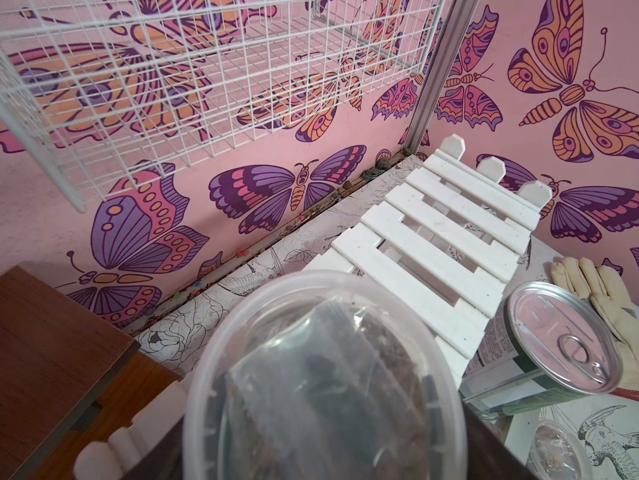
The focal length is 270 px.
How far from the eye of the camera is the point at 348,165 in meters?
0.59

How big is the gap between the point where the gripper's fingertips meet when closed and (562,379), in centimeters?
17.0

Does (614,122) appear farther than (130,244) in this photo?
Yes

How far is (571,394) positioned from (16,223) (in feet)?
1.50

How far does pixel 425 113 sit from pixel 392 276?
0.64m

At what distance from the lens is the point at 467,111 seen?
23.85 inches

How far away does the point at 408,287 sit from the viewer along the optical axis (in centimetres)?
16.0

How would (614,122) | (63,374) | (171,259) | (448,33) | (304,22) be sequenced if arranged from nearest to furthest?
(63,374) < (304,22) < (171,259) < (614,122) < (448,33)

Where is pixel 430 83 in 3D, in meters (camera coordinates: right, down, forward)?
(0.262, -0.345, 0.616)

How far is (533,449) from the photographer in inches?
11.77

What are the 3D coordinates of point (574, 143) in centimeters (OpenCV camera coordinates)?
(49.3, -17.3, 49.0)

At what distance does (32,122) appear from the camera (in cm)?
21.2

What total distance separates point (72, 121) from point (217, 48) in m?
0.13

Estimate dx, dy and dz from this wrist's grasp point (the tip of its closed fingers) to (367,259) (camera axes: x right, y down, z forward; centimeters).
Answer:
(2.6, -3.8, 7.4)

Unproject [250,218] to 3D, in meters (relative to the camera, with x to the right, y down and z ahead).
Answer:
(-0.119, -0.035, 0.469)

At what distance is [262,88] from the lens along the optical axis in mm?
345

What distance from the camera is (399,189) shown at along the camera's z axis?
0.689 ft

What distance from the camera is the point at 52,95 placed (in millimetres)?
218

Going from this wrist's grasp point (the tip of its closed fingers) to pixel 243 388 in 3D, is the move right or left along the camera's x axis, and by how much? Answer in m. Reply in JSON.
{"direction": "left", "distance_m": 0.023}

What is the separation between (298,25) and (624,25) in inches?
19.55

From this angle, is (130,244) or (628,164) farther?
(628,164)

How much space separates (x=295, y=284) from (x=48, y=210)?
0.31 m

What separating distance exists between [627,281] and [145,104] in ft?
2.86

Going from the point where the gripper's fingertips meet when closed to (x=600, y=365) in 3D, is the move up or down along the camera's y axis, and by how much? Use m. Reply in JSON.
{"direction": "down", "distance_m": 0.030}

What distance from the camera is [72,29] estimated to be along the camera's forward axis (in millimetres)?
176

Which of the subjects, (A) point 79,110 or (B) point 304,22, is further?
(B) point 304,22

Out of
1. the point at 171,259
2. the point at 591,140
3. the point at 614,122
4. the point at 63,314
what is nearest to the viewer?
the point at 63,314
